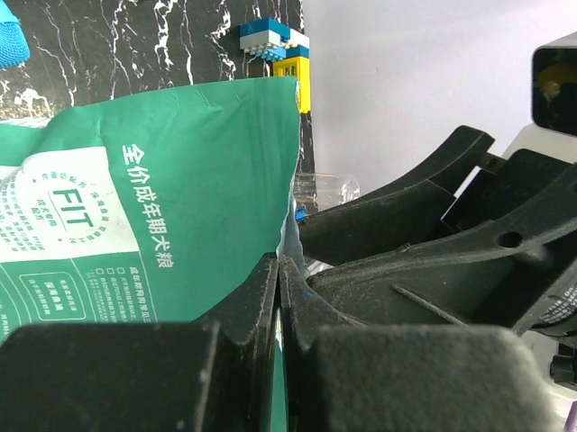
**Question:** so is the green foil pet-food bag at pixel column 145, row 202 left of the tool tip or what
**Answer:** yes

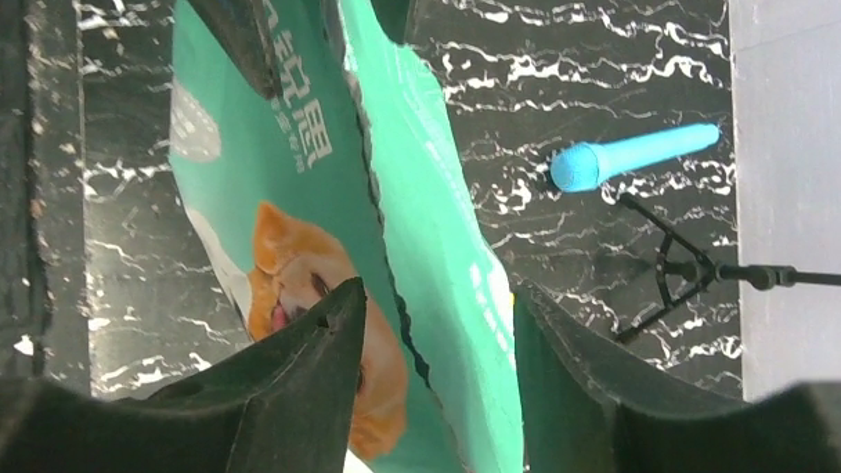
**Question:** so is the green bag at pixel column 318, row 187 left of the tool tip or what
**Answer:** yes

